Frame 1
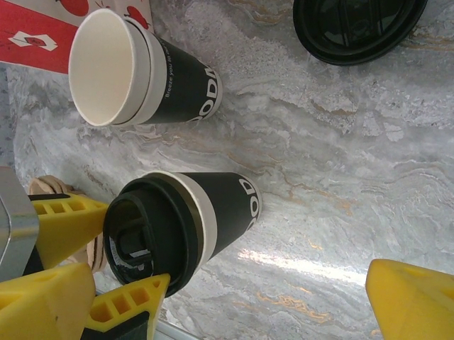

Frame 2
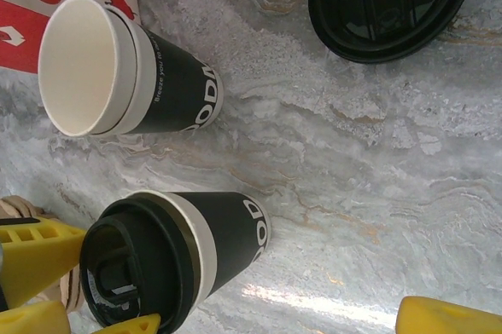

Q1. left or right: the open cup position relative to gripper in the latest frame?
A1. left

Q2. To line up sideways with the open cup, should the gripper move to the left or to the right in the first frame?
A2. left

